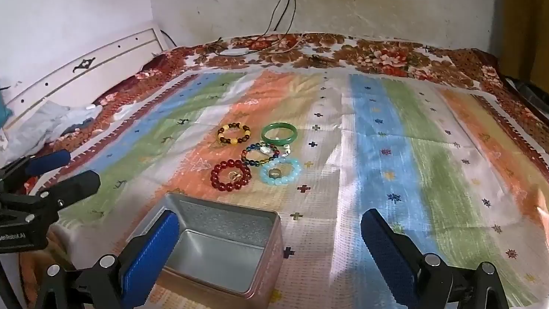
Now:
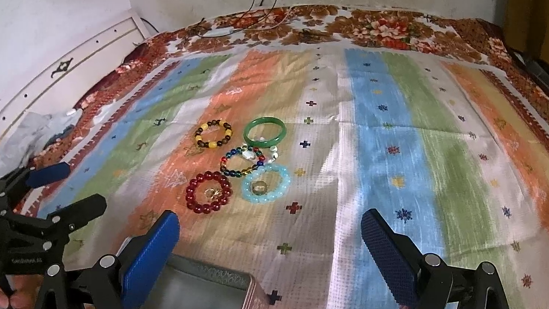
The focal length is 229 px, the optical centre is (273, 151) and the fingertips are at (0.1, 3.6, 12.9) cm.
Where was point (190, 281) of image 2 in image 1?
[213, 240]
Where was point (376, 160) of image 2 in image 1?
[371, 159]
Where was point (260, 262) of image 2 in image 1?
[276, 227]
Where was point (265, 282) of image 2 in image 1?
[280, 241]
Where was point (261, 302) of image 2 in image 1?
[276, 256]
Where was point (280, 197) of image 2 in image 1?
[292, 180]
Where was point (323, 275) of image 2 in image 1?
[328, 234]
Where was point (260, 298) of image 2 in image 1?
[276, 253]
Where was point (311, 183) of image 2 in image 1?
[318, 172]
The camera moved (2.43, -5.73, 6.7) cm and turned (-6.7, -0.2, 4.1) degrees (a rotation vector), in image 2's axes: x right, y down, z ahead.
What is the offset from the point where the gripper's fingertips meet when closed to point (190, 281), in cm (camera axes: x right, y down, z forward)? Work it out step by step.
Match in image 1: (213, 240)
Lens distortion: too large to triangulate
Estimated depth ≈ 21.0 cm
Right of the camera ≈ -9.2 cm
Down from the camera ≈ 14.3 cm
Offset = (right, down, depth) - fingertips = (-9.2, 14.3, 21.0) - (0.1, 3.6, 12.9) = (-9.3, 10.7, 8.1) cm
Between the fingers? no
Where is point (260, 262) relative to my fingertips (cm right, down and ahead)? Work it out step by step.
Match in image 1: (276, 227)
Lens distortion: too large to triangulate
Estimated depth ≈ 22.4 cm
Right of the camera ≈ -1.4 cm
Down from the camera ≈ 11.9 cm
Offset = (right, down, depth) - fingertips = (-1.4, 11.9, 22.4) - (0.1, 3.6, 12.9) = (-1.5, 8.3, 9.5) cm
Between the fingers? no
